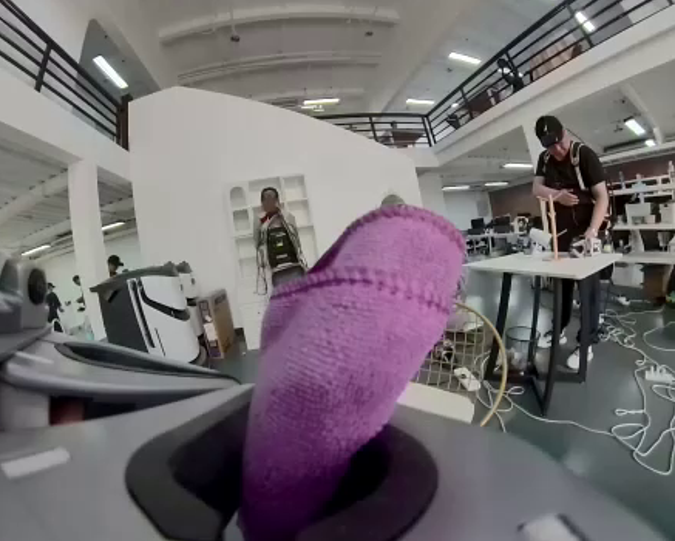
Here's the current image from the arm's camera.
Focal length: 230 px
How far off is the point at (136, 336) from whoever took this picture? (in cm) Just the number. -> 129.3
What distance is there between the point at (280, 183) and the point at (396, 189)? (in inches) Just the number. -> 63.5
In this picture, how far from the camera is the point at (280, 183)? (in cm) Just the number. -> 256.3
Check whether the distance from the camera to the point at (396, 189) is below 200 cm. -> no
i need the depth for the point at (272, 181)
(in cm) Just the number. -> 254.4
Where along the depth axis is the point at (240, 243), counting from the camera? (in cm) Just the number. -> 250.7
